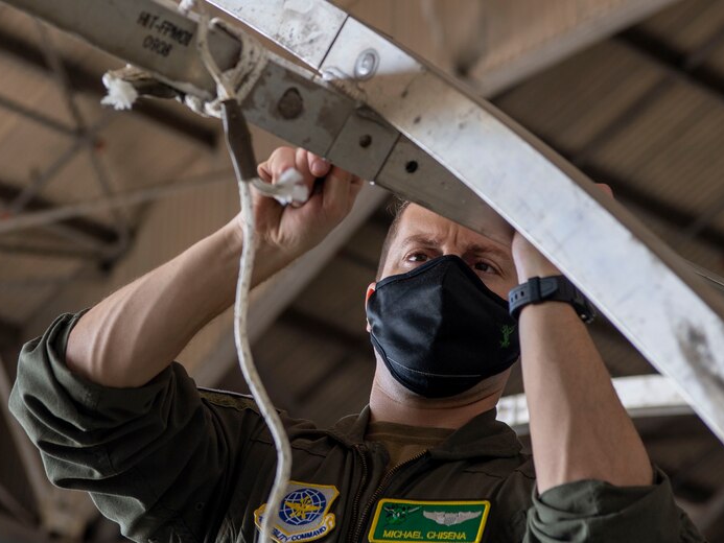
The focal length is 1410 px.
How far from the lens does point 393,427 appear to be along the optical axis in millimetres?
3564

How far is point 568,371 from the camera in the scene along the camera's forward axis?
106 inches

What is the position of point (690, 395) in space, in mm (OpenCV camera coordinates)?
(499, 188, 2145)

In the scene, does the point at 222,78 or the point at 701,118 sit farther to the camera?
the point at 701,118

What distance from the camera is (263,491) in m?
3.35

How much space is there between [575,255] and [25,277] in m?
12.9

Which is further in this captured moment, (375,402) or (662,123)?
(662,123)

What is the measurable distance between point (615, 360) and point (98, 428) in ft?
39.8

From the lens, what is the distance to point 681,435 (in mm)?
16178

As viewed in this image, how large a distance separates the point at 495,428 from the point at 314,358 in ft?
36.9

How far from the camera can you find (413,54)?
2.52m

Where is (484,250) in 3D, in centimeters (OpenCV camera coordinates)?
(31, -5, 362)

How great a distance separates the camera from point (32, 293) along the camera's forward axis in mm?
15079

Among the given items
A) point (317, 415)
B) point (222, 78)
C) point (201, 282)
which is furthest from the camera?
point (317, 415)

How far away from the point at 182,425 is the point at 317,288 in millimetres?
10599

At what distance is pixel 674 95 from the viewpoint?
12618 mm

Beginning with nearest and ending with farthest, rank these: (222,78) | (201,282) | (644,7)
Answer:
(222,78)
(201,282)
(644,7)

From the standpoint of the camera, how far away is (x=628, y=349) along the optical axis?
14.5 metres

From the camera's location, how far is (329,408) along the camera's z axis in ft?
49.5

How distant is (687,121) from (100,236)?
5898mm

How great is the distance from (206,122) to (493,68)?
378cm

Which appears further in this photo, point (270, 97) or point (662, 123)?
point (662, 123)

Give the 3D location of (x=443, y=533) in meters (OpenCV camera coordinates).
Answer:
(0.18, 0.57, 3.09)
